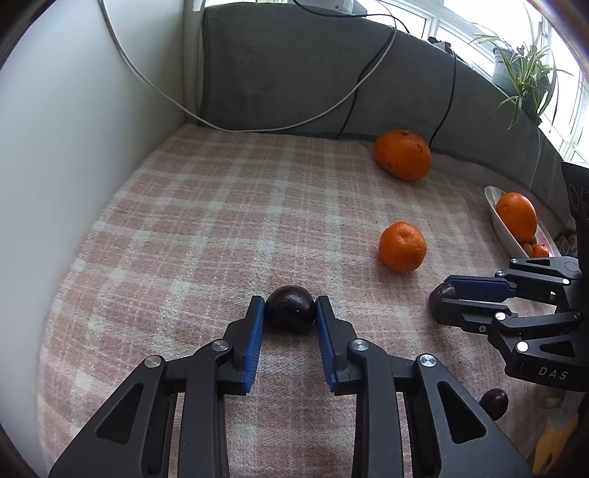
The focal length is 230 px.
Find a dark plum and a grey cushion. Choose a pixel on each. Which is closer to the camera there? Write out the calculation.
Dark plum: pixel (290, 308), depth ≈ 11.1 cm
Grey cushion: pixel (294, 74), depth ≈ 24.0 cm
Depths: 11.1 < 24.0
Closer: dark plum
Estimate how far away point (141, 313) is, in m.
0.109
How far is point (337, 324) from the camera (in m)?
0.095
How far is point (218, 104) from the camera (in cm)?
27.5
